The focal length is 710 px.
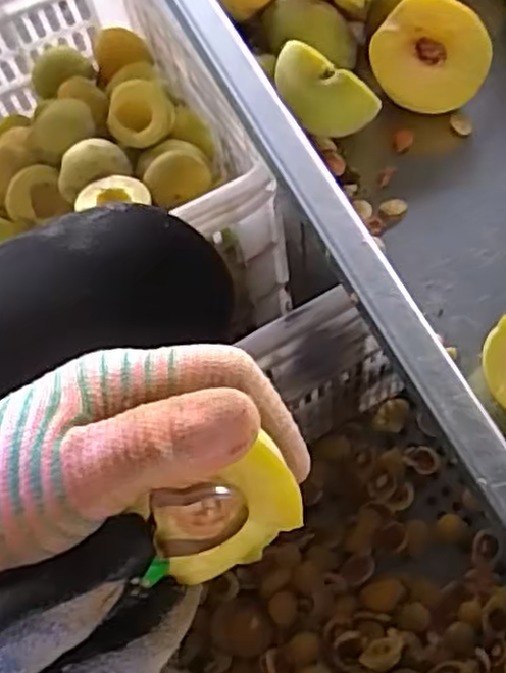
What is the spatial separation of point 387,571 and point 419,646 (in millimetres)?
78

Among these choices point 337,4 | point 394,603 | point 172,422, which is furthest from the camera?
point 394,603

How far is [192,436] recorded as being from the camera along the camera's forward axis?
203mm

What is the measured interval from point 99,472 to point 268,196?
468mm

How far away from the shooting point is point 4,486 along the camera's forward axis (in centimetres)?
20.8

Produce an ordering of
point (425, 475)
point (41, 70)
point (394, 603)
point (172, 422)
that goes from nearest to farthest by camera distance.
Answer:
1. point (172, 422)
2. point (394, 603)
3. point (425, 475)
4. point (41, 70)

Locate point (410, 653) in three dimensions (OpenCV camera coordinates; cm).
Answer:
(14.6, 29.5, 62.4)

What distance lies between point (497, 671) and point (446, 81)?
51.7 centimetres

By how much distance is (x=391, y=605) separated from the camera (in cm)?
66.0

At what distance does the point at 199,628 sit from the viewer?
2.200ft

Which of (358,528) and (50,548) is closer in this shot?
(50,548)

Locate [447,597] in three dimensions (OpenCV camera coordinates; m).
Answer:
(0.191, 0.257, 0.661)

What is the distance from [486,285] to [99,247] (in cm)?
22.6

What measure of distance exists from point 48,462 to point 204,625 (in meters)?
0.522

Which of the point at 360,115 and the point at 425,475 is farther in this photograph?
the point at 425,475

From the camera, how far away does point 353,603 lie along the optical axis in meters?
0.663

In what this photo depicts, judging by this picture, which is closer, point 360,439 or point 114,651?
point 114,651

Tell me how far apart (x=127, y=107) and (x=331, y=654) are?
55.5 cm

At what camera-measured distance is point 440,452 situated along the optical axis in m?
0.741

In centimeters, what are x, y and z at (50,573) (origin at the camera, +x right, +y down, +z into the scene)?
(-5.8, 6.9, 20.9)

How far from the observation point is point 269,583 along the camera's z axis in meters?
0.679

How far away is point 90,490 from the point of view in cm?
20.3

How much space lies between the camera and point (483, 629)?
2.100 feet
